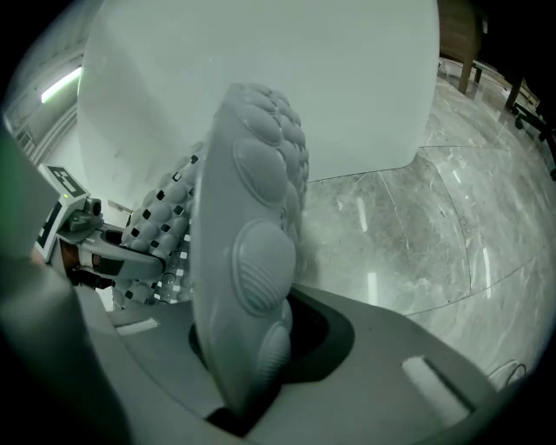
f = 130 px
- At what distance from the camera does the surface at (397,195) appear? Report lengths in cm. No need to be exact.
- The camera's distance to the surface at (397,195) comes out to 24 cm.
